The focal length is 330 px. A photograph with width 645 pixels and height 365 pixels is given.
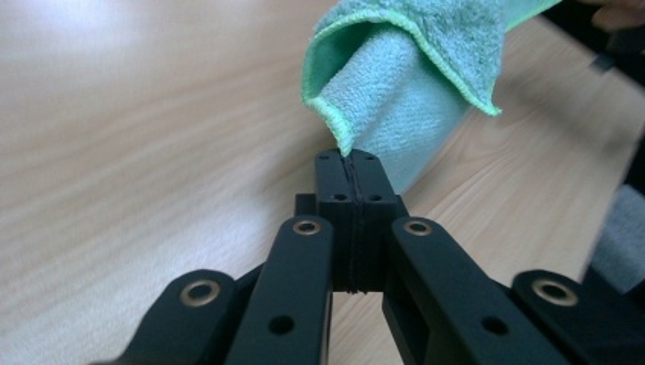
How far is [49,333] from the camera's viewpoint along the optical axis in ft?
0.37

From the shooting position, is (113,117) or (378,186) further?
(113,117)

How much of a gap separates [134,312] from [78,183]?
2.51 inches

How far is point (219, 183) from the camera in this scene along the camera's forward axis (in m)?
0.16

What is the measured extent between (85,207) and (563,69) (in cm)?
45.8

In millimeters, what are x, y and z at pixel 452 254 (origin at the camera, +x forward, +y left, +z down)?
(66, -26, 14)

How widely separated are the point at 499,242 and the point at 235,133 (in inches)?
6.60

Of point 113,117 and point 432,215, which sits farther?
point 432,215

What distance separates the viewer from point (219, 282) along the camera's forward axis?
6.3 centimetres

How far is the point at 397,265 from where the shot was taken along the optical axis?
2.85 inches

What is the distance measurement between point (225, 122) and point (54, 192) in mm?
85

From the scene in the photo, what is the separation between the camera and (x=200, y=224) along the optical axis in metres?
0.15

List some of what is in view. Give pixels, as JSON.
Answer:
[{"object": "cloth", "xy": [411, 78]}]

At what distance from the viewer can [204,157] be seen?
0.17 meters

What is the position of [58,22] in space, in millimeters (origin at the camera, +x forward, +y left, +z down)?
(190, 153, -93)

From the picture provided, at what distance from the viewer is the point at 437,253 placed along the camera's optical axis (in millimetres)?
67

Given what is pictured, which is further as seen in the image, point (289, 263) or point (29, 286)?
point (29, 286)

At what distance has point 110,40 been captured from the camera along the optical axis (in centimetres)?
19.4
